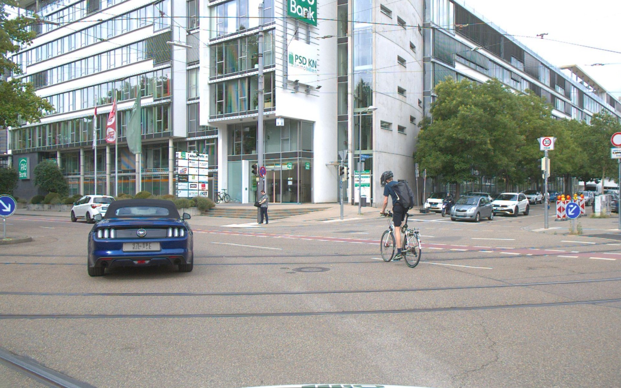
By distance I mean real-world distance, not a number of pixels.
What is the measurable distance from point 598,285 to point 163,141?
48609 millimetres

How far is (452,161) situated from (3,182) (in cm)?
4554

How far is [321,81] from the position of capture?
43.0 m

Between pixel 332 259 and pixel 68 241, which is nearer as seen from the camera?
pixel 332 259

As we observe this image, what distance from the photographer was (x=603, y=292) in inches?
313

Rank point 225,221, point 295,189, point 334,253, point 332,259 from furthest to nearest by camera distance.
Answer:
point 295,189 > point 225,221 > point 334,253 > point 332,259

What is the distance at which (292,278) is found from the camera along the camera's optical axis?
9.41 metres

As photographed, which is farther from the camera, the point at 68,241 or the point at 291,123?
the point at 291,123

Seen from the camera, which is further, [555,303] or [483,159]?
[483,159]

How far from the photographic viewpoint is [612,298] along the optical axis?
7.48 m

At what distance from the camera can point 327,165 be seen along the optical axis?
4358 centimetres

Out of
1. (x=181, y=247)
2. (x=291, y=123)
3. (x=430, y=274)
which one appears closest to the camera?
(x=181, y=247)

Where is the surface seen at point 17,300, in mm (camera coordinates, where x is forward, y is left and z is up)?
(7490, 4276, -1494)

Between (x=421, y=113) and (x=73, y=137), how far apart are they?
41.0 meters

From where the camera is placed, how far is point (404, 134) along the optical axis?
4475cm

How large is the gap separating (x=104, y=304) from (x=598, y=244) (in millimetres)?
13712

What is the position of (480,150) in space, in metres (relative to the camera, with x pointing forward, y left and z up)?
(40.58, -12.84, 2.99)

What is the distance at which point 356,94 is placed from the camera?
42.6 m

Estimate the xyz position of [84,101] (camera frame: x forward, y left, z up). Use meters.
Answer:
(58.84, 26.00, 9.61)

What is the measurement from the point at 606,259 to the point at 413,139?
117ft

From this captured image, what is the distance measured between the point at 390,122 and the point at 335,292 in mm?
35138

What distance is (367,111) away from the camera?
40814mm

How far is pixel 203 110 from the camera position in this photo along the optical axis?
4469 centimetres
